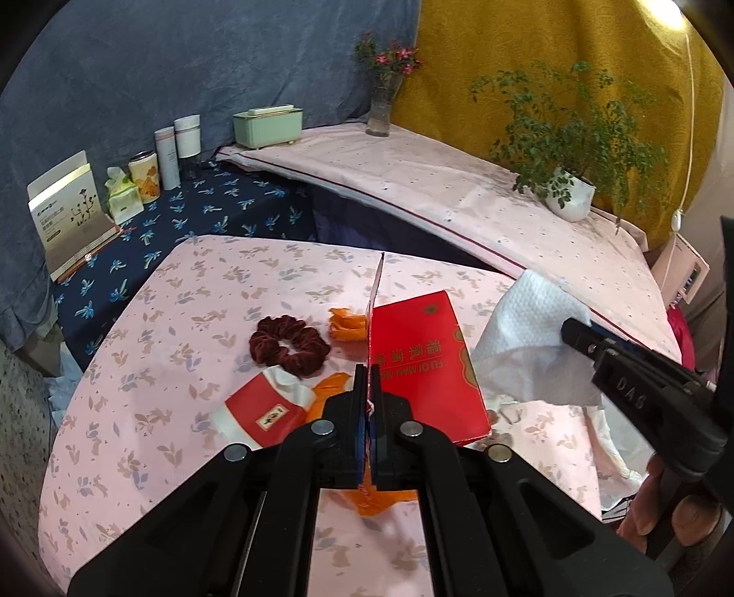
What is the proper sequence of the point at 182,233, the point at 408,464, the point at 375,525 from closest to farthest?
1. the point at 408,464
2. the point at 375,525
3. the point at 182,233

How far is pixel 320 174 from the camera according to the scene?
603 mm

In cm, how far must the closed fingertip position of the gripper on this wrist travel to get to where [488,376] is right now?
13.3

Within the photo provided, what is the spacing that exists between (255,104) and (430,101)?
0.687m

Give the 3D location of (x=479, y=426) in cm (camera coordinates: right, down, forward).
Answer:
(4.7, 5.4, 10.4)

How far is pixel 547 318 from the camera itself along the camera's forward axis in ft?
0.583

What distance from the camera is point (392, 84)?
2.840ft

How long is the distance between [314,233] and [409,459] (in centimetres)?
84.3

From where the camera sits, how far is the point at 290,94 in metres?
0.800

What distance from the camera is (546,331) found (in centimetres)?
17.7

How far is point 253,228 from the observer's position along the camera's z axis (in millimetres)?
642

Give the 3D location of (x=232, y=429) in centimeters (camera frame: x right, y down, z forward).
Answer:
(-11.4, 11.0, 19.9)

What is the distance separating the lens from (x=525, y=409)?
0.926 feet

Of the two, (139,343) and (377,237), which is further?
(377,237)

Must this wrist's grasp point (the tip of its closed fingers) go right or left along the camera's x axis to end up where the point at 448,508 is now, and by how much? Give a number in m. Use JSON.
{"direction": "right", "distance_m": 0.018}

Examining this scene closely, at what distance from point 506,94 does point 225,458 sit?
1157 mm

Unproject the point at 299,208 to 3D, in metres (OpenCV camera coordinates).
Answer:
(-0.194, -0.255, 0.760)

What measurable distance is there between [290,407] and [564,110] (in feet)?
3.206

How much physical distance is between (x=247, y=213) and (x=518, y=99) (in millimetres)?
841

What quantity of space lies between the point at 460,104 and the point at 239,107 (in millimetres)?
813

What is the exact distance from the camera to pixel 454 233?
1.627ft

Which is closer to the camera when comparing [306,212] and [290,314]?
[290,314]

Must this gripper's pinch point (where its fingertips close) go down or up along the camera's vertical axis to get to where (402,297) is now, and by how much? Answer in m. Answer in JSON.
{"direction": "up", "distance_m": 0.035}

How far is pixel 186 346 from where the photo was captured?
0.969 ft

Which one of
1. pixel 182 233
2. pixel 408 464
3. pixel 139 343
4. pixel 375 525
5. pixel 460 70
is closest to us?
pixel 408 464

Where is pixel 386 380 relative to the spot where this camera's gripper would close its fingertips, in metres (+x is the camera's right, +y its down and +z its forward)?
(0.009, 0.006, 0.005)

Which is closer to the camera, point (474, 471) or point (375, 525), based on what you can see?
point (474, 471)
